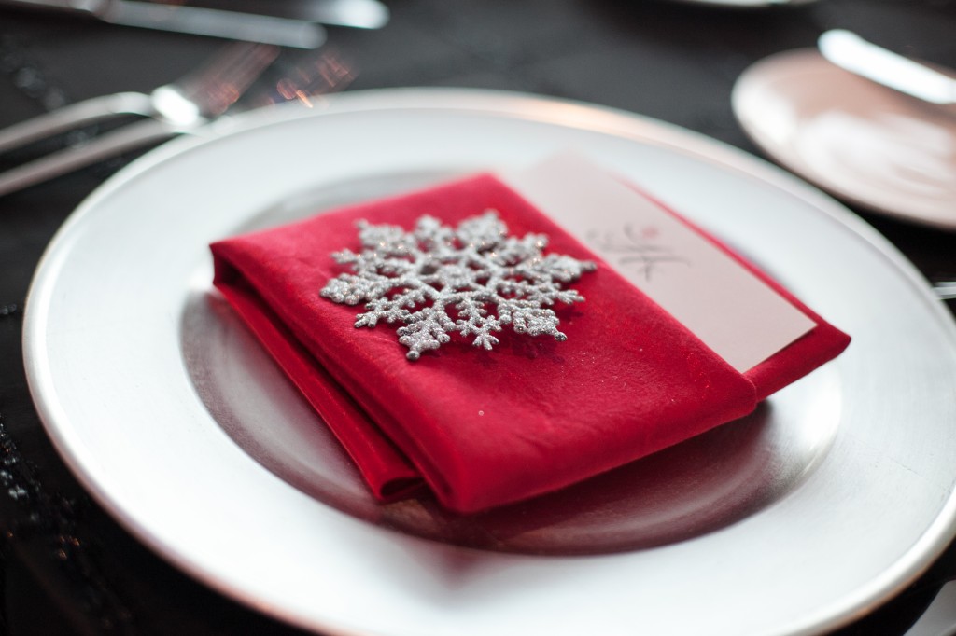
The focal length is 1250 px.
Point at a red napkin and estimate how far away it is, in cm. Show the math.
Position in the image: (493, 390)
Opposite edges: (216, 284), (833, 356)
Size in pixels = √((833 − 216)² + (356 − 284)²) = 621 px
Real size ≈ 20.1 cm
Distance = focal length × real size ÷ size in pixels = 1250 × 20.1 ÷ 621 = 40.5 cm
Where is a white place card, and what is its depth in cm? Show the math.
Position in the image: (666, 261)
Opposite edges: (530, 169), (786, 344)
Size in pixels = √((786 − 530)² + (344 − 169)²) = 310 px
Real size ≈ 11.6 cm
Distance = focal length × real size ÷ size in pixels = 1250 × 11.6 ÷ 310 = 46.8 cm
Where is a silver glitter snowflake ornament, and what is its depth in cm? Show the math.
Position in the image: (455, 281)
Opposite edges: (329, 281), (593, 269)
Size in pixels = √((593 − 329)² + (281 − 269)²) = 264 px
Real size ≈ 9.2 cm
Distance = focal length × real size ÷ size in pixels = 1250 × 9.2 ÷ 264 = 43.6 cm
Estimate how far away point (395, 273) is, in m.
0.439
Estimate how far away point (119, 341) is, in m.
0.417
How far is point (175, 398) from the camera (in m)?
0.401
